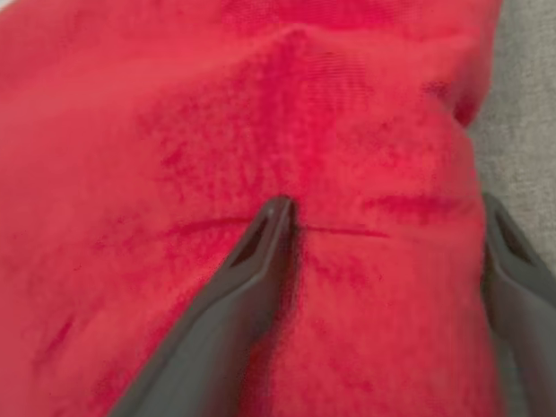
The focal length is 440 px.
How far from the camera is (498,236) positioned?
8.1 cm

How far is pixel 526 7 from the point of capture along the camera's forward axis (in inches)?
3.75

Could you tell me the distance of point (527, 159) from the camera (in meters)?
0.087

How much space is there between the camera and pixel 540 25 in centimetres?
9.2

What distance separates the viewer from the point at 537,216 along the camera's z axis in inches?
3.30

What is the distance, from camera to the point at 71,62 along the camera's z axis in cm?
15.3
